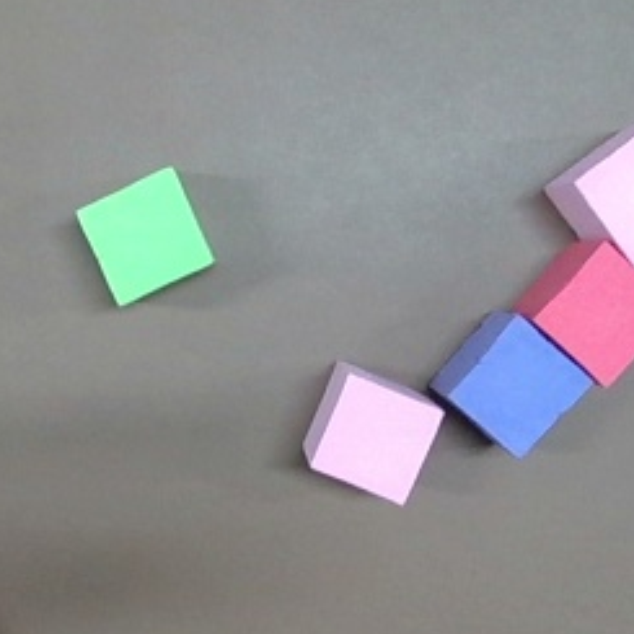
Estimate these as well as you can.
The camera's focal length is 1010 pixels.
### If a tracker's offset is estimated x minus true x (rightward positive), and it put the estimate on the pink foam cube at (373, 428) when the truth was the green block at (143, 231), is the offset positive or negative?
positive

### If the green block at (143, 231) swapped spots with whatever lies at the centre of the frame, would the centre item head right or left?
left

